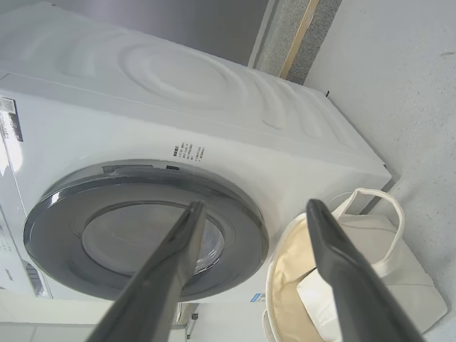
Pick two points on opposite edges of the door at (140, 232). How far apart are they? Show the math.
Real size: about 44.6 cm
Endpoints: (24, 232), (266, 232)
Apparent size = 266 - 24 = 242 px
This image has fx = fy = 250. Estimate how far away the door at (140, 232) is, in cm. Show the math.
Depth = focal length * real size / apparent size = 250 * 44.6 / 242 = 46.1 cm
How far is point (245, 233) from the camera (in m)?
0.529
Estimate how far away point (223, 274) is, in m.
0.630
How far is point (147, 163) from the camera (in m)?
0.400
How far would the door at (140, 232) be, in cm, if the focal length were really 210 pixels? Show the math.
Depth = focal length * real size / apparent size = 210 * 44.6 / 242 = 38.7 cm
